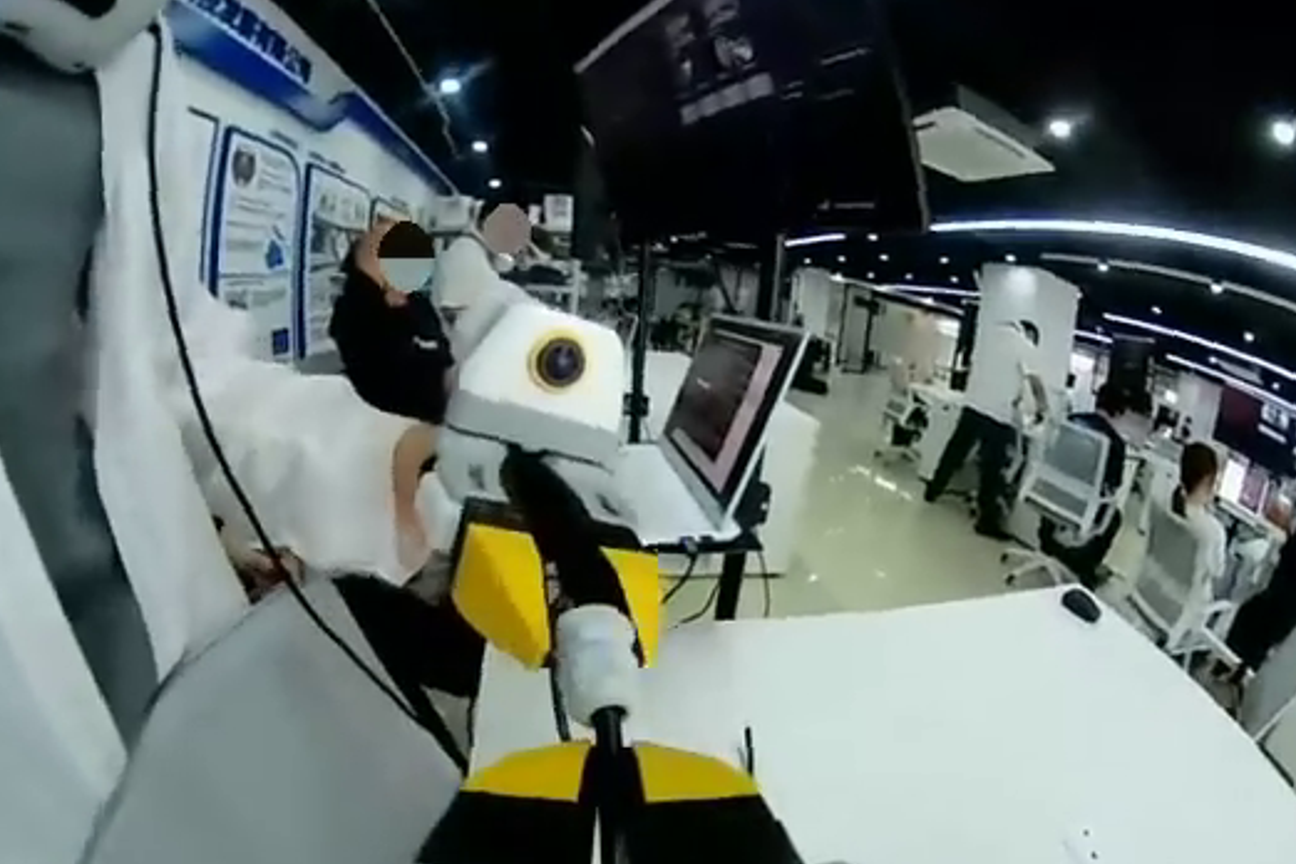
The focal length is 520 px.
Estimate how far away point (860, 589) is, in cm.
225.4
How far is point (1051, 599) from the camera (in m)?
0.745
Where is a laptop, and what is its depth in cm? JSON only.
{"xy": [681, 482], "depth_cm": 73.1}
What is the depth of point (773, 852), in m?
0.064
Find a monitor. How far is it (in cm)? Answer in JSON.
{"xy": [748, 358], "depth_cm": 63.5}
